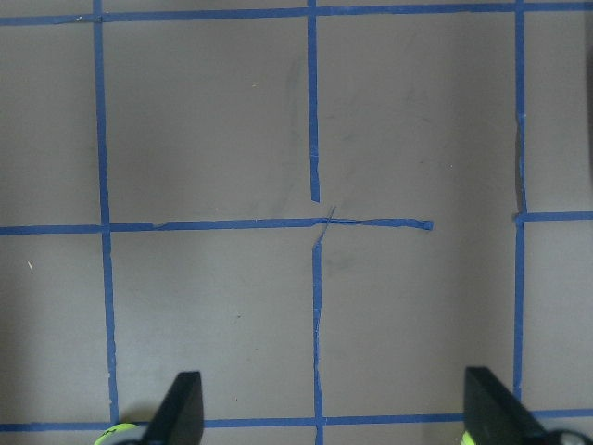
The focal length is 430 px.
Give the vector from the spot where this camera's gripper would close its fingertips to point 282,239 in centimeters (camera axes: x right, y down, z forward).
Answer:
(-3.0, -4.0, 33.7)

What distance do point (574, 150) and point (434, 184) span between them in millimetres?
167

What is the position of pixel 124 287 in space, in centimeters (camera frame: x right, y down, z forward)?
(-20.1, 7.4, 50.0)

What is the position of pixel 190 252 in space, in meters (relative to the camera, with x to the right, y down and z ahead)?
(-0.124, 0.033, 0.498)

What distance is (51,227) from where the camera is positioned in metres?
0.496

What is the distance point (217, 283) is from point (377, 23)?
0.348 metres

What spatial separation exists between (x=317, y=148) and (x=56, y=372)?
1.320 ft

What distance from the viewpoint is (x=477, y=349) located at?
1.654 feet

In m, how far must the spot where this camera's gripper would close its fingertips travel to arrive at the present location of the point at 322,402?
0.379

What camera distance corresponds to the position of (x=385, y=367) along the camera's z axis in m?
0.505

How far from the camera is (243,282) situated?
0.500 m

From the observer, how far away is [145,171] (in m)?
0.493

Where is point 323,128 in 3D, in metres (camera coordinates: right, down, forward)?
(0.030, -0.109, 0.492)

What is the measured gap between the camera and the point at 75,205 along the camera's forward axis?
1.624 feet

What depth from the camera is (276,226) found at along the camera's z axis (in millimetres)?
497

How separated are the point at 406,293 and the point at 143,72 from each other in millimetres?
394

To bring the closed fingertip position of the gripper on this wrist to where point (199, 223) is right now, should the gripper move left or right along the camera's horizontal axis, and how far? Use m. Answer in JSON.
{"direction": "left", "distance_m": 0.125}

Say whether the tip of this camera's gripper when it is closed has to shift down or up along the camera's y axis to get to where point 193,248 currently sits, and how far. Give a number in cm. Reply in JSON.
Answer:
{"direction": "up", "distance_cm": 2.9}

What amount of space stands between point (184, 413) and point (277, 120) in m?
0.406

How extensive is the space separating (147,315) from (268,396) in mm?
170

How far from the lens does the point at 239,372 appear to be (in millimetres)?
505

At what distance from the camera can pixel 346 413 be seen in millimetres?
507
